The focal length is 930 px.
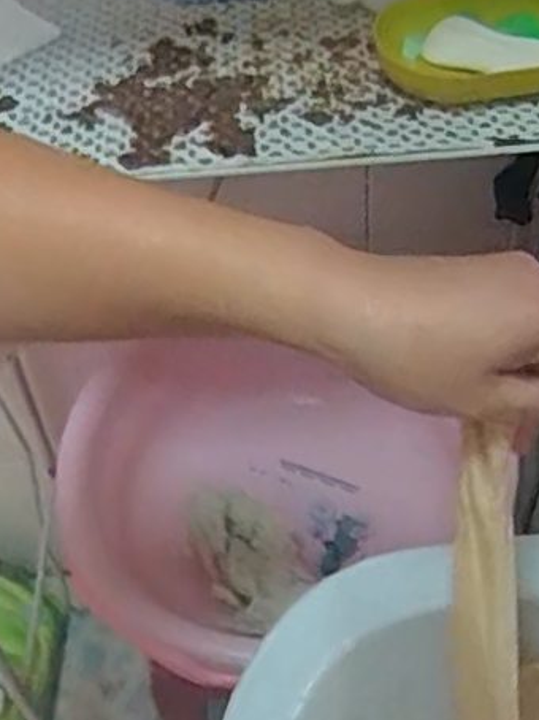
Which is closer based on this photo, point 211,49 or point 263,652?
point 263,652

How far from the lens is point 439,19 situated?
592 mm

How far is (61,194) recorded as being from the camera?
344 mm

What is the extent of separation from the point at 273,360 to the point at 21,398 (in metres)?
0.294

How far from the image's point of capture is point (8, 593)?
128.4 centimetres

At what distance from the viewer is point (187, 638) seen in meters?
0.705

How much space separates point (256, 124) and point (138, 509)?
0.439 m

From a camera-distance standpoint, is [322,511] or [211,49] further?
[322,511]

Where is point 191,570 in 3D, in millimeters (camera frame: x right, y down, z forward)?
(-66, 178, 841)

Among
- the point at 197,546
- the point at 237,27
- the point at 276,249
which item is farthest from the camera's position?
the point at 197,546

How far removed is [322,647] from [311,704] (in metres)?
0.026

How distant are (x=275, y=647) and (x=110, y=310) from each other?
21.8 centimetres

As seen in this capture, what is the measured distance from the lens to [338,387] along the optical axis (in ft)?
3.041

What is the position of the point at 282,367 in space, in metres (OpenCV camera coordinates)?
(0.014, 0.006, 0.933)

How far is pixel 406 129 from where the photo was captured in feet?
1.806

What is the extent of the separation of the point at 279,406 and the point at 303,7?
1.359 ft

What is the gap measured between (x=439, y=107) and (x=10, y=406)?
64.9cm

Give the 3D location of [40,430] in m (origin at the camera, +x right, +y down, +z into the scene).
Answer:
(-0.254, 0.075, 1.076)

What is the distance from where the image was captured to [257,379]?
3.078ft

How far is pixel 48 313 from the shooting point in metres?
0.350

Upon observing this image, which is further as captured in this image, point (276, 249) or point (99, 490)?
point (99, 490)

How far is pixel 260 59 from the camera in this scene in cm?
60.0

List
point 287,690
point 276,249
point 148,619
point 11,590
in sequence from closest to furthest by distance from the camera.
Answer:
1. point 276,249
2. point 287,690
3. point 148,619
4. point 11,590
